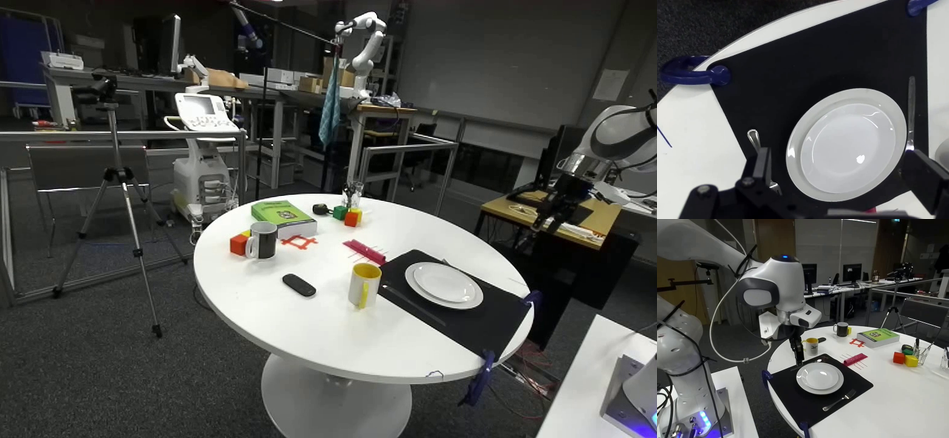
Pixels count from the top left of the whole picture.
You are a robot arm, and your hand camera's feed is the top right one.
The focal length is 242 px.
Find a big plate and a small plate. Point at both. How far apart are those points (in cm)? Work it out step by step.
Big plate: at (796, 166), depth ≈ 44.8 cm
Small plate: at (848, 148), depth ≈ 47.1 cm
Offset across the image ≈ 10.7 cm
Depth offset = 47.1 − 44.8 = 2.3 cm
Distance = √(offset across the image² + depth offset²) = √(10.7² + 2.3²) = 10.9 cm
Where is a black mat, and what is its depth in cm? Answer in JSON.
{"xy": [812, 63], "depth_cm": 39.3}
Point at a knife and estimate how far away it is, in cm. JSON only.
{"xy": [911, 102], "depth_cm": 46.7}
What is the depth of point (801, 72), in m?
0.395
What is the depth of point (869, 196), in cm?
55.3
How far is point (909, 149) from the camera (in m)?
0.515
